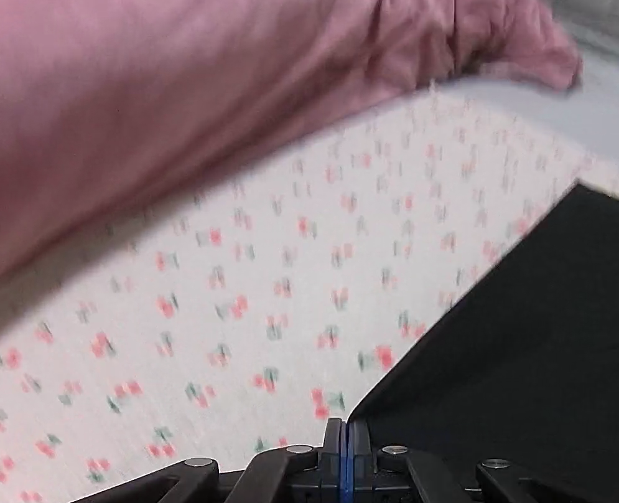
Question: Tell me if the floral sheet at 241,290 is nearer to the camera than 16 cm.
Answer: No

Question: For my depth test, please say which of pixel 219,146 and the long pink pillow at 117,91 is the farther object. Use a full sentence.
Answer: Out of pixel 219,146 and the long pink pillow at 117,91, the one further from the camera is pixel 219,146.

Question: Distance from camera: which is greater, pixel 360,445 or pixel 129,126? Use a full sentence.
Answer: Between pixel 360,445 and pixel 129,126, the object deeper in the scene is pixel 129,126.

Question: Can you tell if pixel 90,277 is more than 50 cm away from the camera?
Answer: No

Question: How far into the scene is pixel 140,468, counting from the camera? I need it in centimetres. Round it. Use a full sentence.
Answer: Pixel 140,468 is at a depth of 17 cm.

